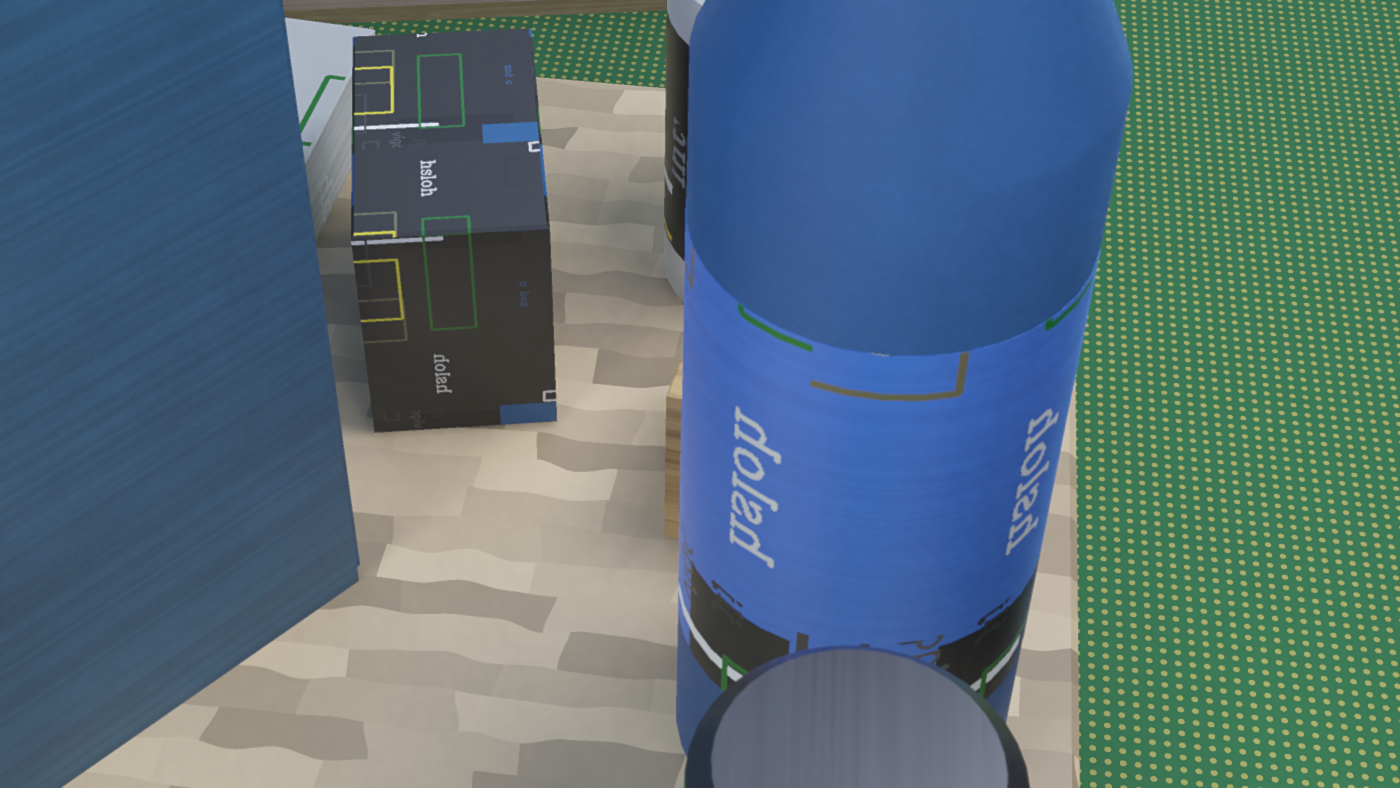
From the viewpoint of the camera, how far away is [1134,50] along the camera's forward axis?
179.2cm

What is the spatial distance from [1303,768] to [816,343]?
99.5cm

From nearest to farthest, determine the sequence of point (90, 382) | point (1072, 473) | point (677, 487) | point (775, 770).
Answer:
1. point (775, 770)
2. point (90, 382)
3. point (677, 487)
4. point (1072, 473)

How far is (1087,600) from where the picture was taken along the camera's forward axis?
1.368 meters

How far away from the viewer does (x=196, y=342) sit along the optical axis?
44.0 cm

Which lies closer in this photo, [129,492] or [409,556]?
[129,492]

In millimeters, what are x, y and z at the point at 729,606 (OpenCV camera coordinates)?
(6, 43, 435)

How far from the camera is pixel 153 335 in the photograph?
1.411 feet

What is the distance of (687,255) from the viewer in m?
0.396

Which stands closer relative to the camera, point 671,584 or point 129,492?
point 129,492

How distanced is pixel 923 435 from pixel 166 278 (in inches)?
6.02

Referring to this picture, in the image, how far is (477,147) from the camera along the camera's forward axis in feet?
1.772

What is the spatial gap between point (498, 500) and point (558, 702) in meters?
0.066

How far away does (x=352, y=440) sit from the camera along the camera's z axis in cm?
56.1

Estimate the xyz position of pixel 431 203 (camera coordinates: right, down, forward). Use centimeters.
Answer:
(-6.5, -4.6, 52.4)

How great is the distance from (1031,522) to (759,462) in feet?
0.195

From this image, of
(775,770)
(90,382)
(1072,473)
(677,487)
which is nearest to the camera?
(775,770)

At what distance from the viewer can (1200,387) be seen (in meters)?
1.508

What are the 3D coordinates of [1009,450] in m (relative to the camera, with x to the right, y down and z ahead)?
(0.057, 0.010, 0.396)

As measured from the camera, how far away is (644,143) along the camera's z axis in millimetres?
651

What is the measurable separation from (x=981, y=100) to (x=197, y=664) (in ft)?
0.814

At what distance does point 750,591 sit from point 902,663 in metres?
0.087
